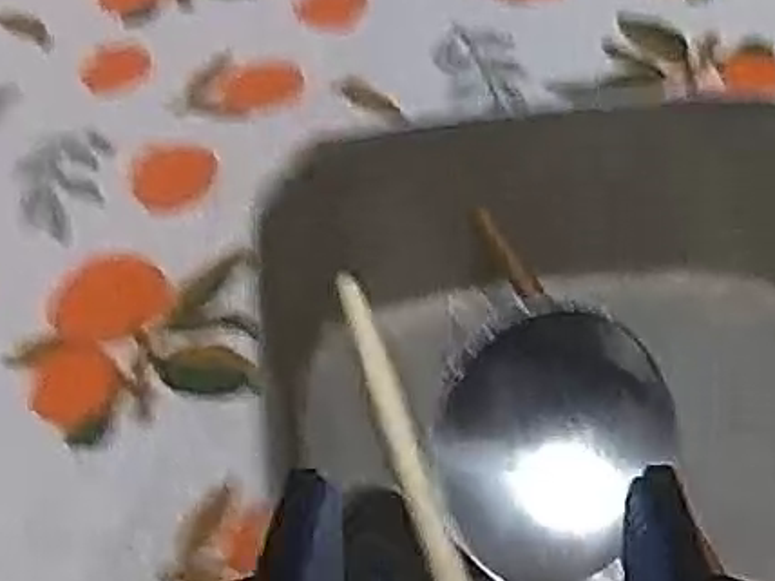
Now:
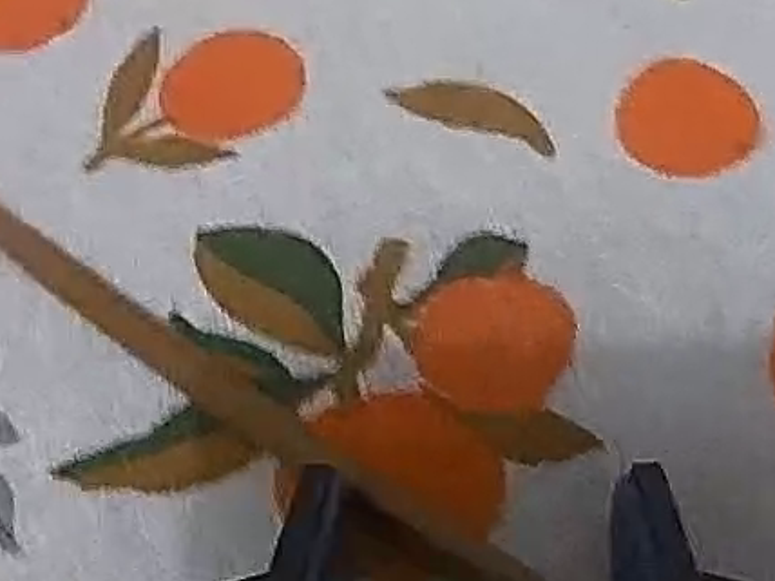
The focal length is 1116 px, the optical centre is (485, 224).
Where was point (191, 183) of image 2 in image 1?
out of view
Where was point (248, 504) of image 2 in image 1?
out of view
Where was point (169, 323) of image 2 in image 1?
out of view
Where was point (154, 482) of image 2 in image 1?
out of view
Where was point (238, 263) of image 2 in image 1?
out of view
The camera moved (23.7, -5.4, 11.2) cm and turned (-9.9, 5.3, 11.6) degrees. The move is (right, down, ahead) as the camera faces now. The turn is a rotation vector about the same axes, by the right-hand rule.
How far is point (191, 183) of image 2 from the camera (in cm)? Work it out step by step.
Match in image 1: out of view, so can't triangulate
Estimated depth ≈ 15.4 cm
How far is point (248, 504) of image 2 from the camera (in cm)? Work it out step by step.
Match in image 1: out of view, so can't triangulate
Estimated depth ≈ 13.1 cm
